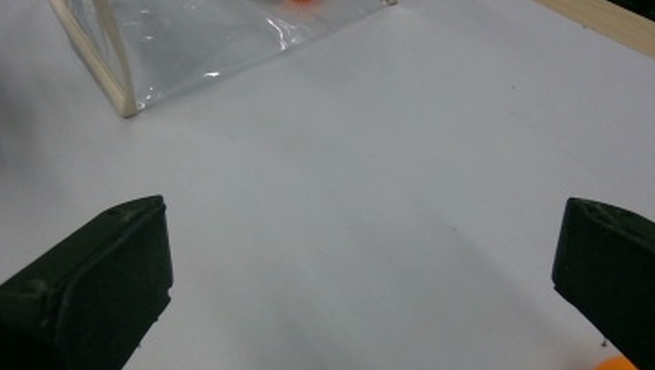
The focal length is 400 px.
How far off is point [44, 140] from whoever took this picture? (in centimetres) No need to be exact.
26

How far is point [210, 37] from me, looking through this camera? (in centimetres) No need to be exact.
32

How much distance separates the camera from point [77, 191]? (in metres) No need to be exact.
0.23

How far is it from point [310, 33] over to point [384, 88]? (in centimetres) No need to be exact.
9

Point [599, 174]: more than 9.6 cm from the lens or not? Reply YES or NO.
YES.

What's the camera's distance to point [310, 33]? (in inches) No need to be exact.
13

